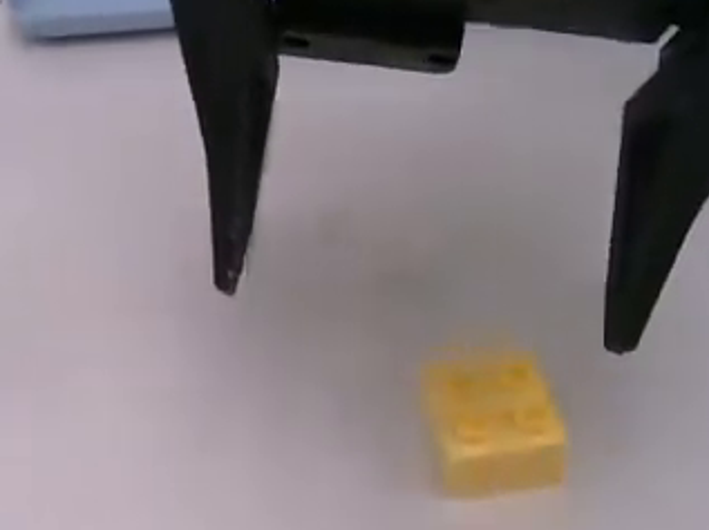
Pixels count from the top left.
Input: Determine the physical width of the yellow square plastic brick. (in m)
Output: 0.034 metres
Input: What's the camera depth reading for the yellow square plastic brick? (in m)
Output: 0.237 metres
